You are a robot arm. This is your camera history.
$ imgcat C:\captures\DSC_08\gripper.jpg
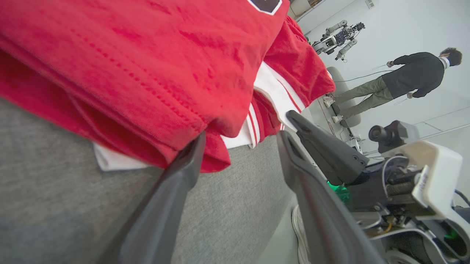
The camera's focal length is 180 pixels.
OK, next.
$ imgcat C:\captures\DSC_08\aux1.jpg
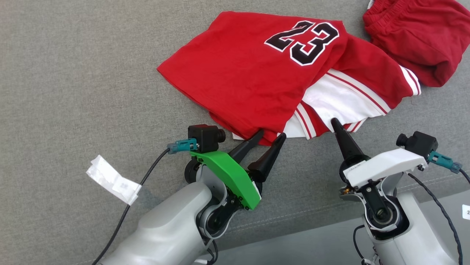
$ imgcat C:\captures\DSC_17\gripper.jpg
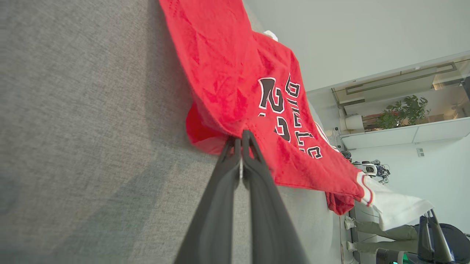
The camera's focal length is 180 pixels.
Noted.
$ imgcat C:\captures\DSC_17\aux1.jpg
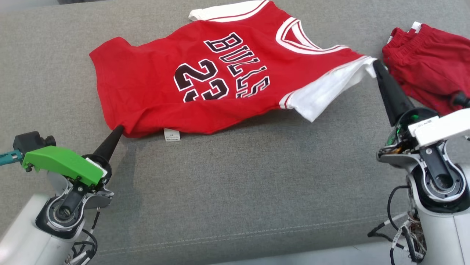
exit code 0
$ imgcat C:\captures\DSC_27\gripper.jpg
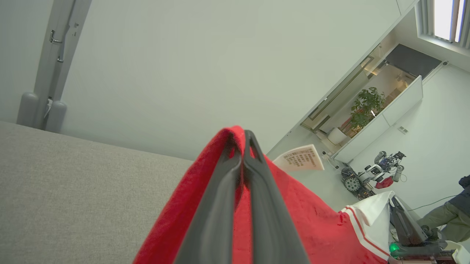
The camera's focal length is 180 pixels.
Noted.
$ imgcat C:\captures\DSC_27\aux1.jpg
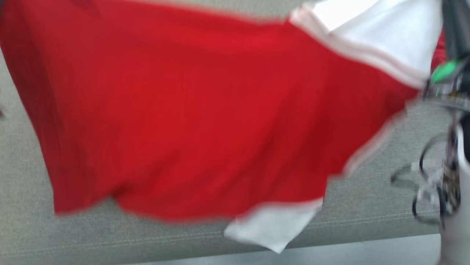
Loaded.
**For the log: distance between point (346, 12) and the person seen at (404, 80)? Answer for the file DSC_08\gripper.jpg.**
~147.0 cm

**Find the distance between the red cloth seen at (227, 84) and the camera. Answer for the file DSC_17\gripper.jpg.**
~17.0 cm

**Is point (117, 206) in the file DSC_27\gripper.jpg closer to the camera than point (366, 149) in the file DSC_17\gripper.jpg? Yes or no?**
yes

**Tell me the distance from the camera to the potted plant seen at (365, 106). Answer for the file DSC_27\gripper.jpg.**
~370.0 cm

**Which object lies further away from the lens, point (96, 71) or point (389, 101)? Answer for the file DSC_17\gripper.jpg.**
point (389, 101)

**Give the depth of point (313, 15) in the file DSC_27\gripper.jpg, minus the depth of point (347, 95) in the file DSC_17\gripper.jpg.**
-293.7 cm

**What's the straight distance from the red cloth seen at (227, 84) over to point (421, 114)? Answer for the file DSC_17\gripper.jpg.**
~469.0 cm

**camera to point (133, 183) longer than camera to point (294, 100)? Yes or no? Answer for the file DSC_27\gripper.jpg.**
no

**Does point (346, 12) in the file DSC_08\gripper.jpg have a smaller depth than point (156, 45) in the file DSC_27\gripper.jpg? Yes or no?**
no

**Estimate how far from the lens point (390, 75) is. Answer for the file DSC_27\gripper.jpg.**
~338.9 cm

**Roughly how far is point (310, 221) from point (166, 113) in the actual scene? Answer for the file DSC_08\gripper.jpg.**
~6.5 cm

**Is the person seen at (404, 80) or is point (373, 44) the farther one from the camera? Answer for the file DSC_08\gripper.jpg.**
point (373, 44)

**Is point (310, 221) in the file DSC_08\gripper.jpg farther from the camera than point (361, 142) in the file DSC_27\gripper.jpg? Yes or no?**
no

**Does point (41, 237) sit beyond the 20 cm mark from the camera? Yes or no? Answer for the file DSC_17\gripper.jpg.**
no

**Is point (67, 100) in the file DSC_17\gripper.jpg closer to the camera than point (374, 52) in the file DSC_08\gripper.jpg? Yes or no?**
yes

